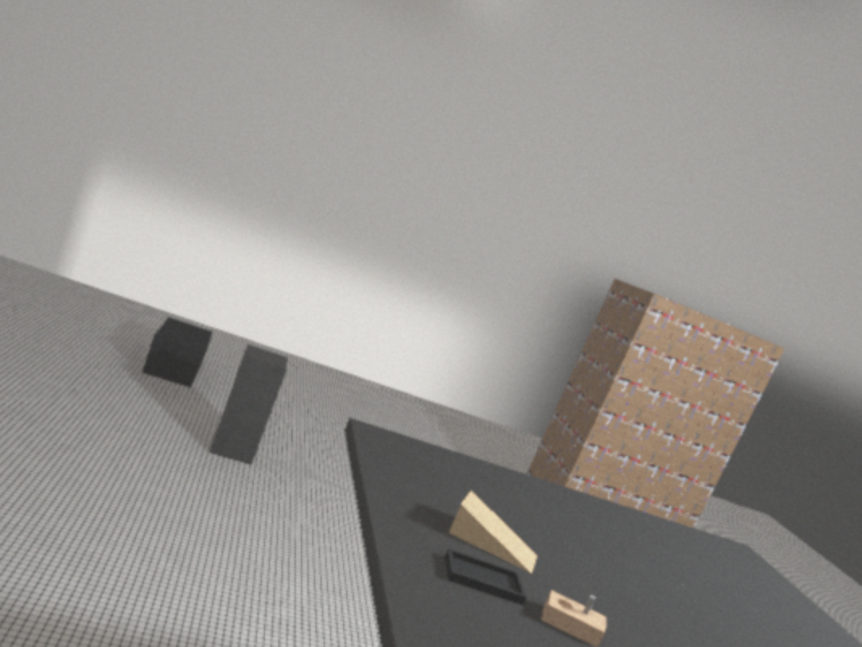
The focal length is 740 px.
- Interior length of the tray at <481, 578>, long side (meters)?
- Approximately 0.096 m.
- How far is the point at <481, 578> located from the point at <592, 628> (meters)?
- Approximately 0.154 m.
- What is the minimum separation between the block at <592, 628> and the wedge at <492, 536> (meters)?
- Approximately 0.084 m.
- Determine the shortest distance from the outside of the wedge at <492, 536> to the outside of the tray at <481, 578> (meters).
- Approximately 0.048 m.
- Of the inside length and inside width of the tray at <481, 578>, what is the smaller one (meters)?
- Approximately 0.056 m.
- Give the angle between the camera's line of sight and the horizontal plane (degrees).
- Approximately 8°.
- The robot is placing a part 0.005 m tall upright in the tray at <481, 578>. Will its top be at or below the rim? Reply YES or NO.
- YES.
